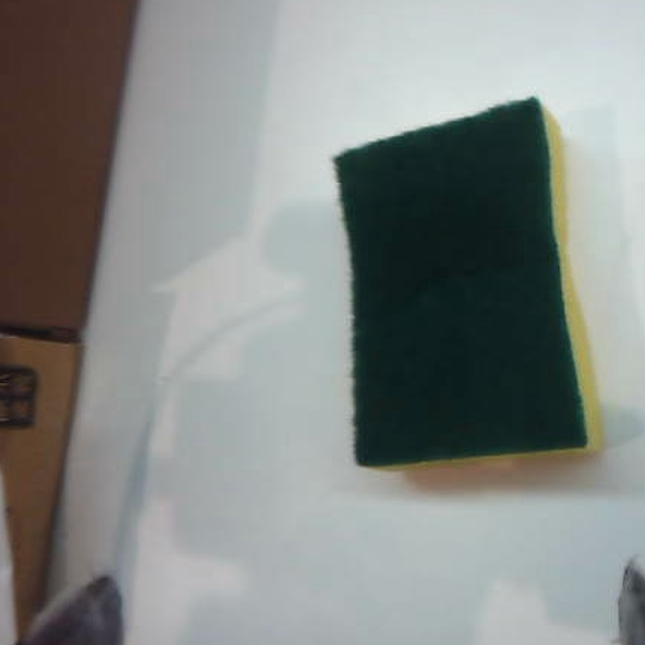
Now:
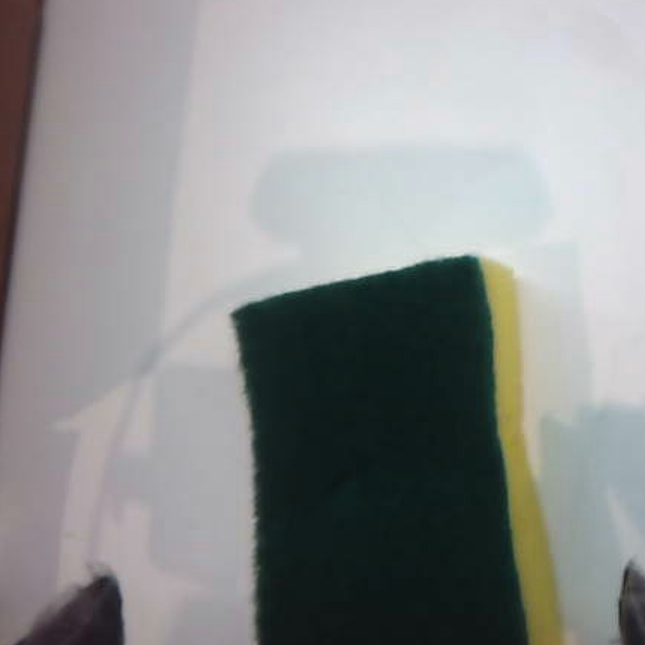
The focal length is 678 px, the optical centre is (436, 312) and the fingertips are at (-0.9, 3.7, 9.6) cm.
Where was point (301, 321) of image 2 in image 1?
[393, 159]
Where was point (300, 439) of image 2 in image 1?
[389, 252]
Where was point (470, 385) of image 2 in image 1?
[533, 197]
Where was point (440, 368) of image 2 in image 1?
[508, 187]
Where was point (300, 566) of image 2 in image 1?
[389, 349]
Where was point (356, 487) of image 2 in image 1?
[436, 286]
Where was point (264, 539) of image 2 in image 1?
[359, 331]
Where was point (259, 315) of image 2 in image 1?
[357, 158]
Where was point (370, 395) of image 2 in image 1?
[449, 214]
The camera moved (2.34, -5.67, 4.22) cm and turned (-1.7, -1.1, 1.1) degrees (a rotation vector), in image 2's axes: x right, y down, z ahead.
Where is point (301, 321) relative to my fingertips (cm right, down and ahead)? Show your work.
Same point in image 1: (393, 159)
Lens distortion: small
With the camera's turn undone = (393, 159) rotated by (1.7, 1.1, -1.1) degrees = (403, 139)
Parallax in y = 139 - 321 = -182 px
Pixels from centre = 139 - 312 = -173 px
Depth = (focal length * move down - pixels from centre * move ahead) / parallax = (678 * (-5.67) - (-173) * 4.22) / (-182) = (-3844.26 - (-730.06)) / (-182) = -3114.2 / (-182) = 17.1 cm
Right of the camera = (x - centre x) * depth / focal length = (301 - 436) * 17.1 / 678 = -3.4 cm
Down from the camera = (y - centre y) * depth / focal length = (321 - 312) * 17.1 / 678 = 0.2 cm
Offset = (right, down, depth) - fingertips = (-3.4, 0.2, 17.1) - (-0.9, 3.7, 9.6) = (-2.5, -3.5, 7.5) cm
Would the fingertips close on that exact spot? no
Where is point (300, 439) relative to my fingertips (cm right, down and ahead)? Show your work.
Same point in image 1: (389, 252)
Lens distortion: small
With the camera's turn undone = (389, 252) rotated by (1.7, 1.1, -1.1) degrees = (401, 233)
Parallax in y = 233 - 439 = -206 px
Pixels from centre = 233 - 312 = -79 px
Depth = (focal length * move down - pixels from centre * move ahead) / parallax = (678 * (-5.67) - (-79) * 4.22) / (-206) = (-3844.26 - (-333.38)) / (-206) = -3510.88 / (-206) = 17.0 cm
Right of the camera = (x - centre x) * depth / focal length = (300 - 436) * 17.0 / 678 = -3.4 cm
Down from the camera = (y - centre y) * depth / focal length = (439 - 312) * 17.0 / 678 = 3.2 cm
Offset = (right, down, depth) - fingertips = (-3.4, 3.2, 17.0) - (-0.9, 3.7, 9.6) = (-2.5, -0.5, 7.4) cm
Would the fingertips close on that exact spot? no
